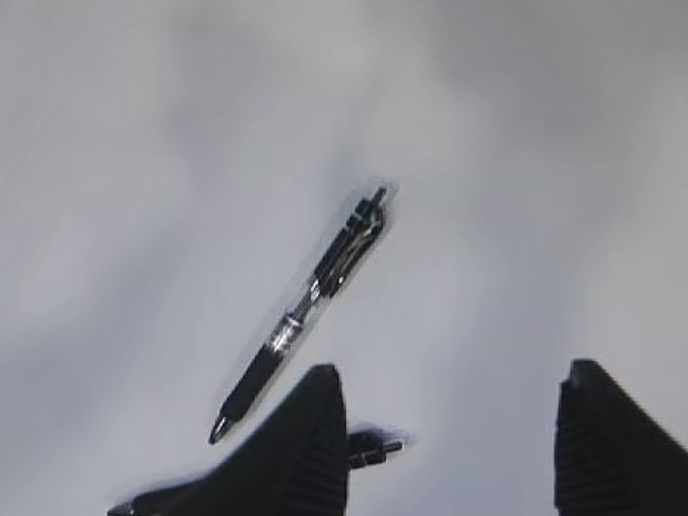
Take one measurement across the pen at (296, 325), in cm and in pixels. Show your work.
Physical span: about 14.2 cm
Edge pixels: (219, 440), (387, 192)
Apparent span = sqrt((387 - 219)^2 + (440 - 192)^2) = 300 px
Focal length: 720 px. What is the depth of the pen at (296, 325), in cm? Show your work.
Distance from the camera = focal length * physical span / apparent span = 720 * 14.2 / 300 = 34.1 cm
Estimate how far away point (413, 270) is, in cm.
33.8
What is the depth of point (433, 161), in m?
0.337
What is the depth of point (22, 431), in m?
0.368
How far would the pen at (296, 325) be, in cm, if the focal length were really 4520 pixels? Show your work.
Distance from the camera = focal length * physical span / apparent span = 4520 * 14.2 / 300 = 213.9 cm
